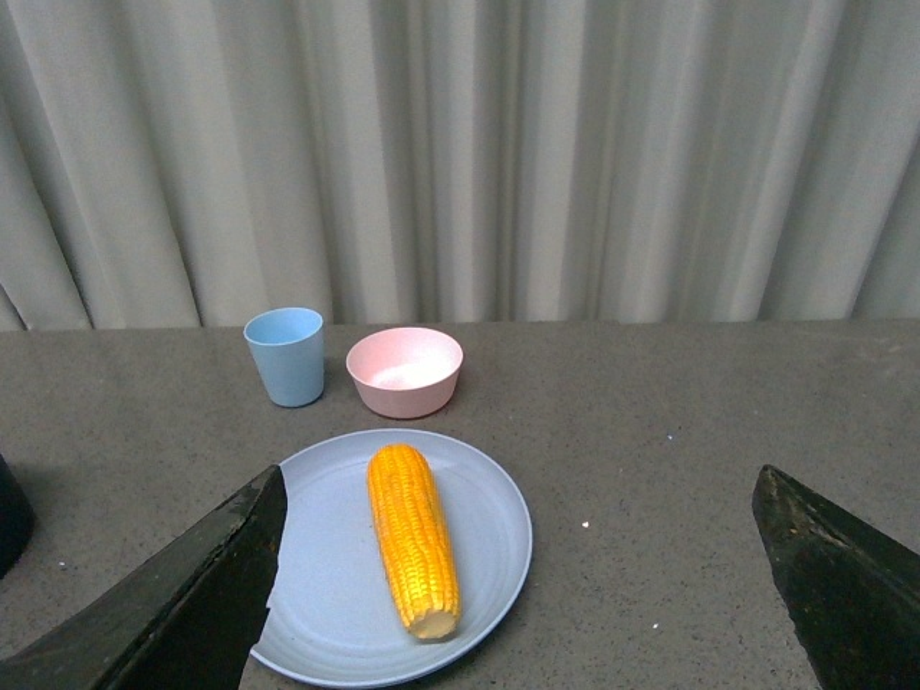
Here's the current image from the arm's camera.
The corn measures 0.046 m across.
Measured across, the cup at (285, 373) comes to 0.066 m.
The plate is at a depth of 0.365 m.
